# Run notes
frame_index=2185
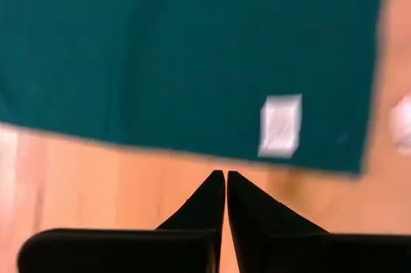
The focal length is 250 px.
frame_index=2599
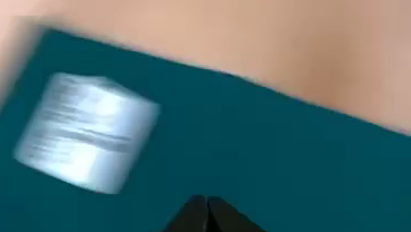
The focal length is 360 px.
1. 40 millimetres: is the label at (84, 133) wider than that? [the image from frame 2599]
yep
